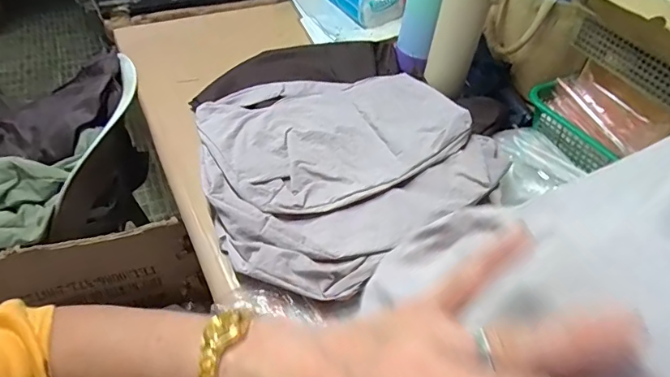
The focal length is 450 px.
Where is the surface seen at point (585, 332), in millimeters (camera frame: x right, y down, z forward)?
(91, 52, 166)

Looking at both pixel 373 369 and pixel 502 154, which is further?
pixel 502 154

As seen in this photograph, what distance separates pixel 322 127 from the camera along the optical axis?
689 millimetres

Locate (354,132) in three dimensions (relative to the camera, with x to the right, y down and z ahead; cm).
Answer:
(3.0, -8.5, 68.9)

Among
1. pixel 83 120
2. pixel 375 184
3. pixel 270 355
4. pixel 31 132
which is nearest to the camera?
pixel 270 355

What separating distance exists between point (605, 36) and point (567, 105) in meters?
0.12

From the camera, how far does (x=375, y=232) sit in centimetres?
57.3

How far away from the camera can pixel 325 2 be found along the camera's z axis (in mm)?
1139

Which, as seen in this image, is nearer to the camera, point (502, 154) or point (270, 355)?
point (270, 355)

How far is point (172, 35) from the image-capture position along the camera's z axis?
3.469 feet

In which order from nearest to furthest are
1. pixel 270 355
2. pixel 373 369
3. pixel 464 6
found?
1. pixel 373 369
2. pixel 270 355
3. pixel 464 6

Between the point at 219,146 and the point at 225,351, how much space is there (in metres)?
0.44

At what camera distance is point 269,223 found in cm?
53.4

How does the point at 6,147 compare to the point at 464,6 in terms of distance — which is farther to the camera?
the point at 6,147

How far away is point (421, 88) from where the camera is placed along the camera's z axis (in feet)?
2.48

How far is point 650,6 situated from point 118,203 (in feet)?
3.32

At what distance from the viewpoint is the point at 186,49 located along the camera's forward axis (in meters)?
1.09

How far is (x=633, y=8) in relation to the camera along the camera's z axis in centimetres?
55.0

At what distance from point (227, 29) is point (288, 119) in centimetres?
56.4

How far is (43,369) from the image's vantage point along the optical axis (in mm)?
280

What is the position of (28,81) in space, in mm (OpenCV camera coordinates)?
(-1644, -573, 2441)

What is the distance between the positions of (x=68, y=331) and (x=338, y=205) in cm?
35.5

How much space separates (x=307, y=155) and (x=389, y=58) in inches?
15.63
